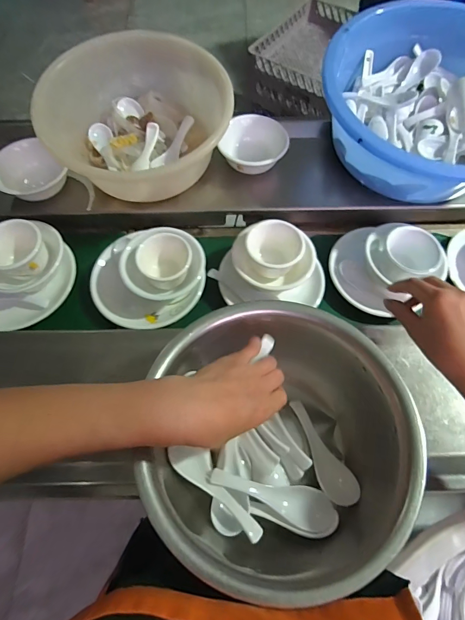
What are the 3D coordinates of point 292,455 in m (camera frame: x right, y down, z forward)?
(0.061, 0.148, 0.359)

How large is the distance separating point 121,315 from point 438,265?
44.0 cm

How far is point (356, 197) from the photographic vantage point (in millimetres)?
585

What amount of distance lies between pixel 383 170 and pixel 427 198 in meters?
0.082

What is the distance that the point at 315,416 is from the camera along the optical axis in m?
0.413

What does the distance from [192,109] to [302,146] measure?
20.7cm

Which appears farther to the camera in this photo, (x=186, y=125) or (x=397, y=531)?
(x=186, y=125)

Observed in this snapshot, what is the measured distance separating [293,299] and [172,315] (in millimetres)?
171

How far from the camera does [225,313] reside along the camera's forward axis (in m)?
0.374

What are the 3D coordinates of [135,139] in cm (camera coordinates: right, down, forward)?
(-15.7, -27.7, 57.2)

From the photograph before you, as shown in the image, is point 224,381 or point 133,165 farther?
point 133,165

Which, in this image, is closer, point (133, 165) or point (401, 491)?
point (401, 491)

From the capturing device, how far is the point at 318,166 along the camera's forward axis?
2.107ft

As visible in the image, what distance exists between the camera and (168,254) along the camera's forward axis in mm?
499

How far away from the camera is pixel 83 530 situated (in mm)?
1166

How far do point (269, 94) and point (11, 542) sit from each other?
183.6 cm

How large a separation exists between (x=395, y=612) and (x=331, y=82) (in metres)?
0.571

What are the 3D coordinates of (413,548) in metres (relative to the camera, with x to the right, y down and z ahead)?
(0.260, 0.341, 0.505)

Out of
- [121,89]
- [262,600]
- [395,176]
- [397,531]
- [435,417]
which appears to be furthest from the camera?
[121,89]

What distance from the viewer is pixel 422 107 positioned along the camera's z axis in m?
0.551

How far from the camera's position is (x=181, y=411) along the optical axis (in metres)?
0.261

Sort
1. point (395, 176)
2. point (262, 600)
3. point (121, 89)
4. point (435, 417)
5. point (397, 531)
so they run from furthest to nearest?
1. point (121, 89)
2. point (395, 176)
3. point (435, 417)
4. point (397, 531)
5. point (262, 600)

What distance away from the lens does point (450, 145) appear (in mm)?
506
